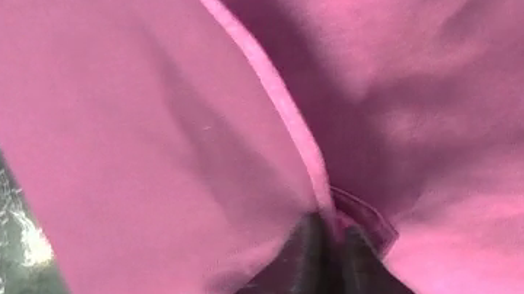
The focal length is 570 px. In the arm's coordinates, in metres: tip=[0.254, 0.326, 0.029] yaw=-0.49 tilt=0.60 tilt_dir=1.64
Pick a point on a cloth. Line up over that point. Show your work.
Cloth: at (478, 19)
Where the gripper would land: (329, 234)
Gap right in the picture ≈ 0.032 m
Gap up in the picture ≈ 0.055 m
Picture right, in the arm's axes = (cos(yaw), sin(yaw)) = (cos(-0.49), sin(-0.49)) = (0.882, -0.471)
Picture up, in the arm's axes = (-sin(yaw), cos(yaw)) = (0.471, 0.882)
Move = gap right * picture right + gap up * picture up = 0.032 * (0.882, -0.471) + 0.055 * (0.471, 0.882) = (0.054, 0.033) m
New position = tip + move = (0.254, 0.326) + (0.054, 0.033) = (0.308, 0.359) m
Length of the move = sqrt(0.054^2 + 0.033^2) = 0.063 m
Lined up before moving (within 0.02 m)? 0.063 >= 0.02, so no
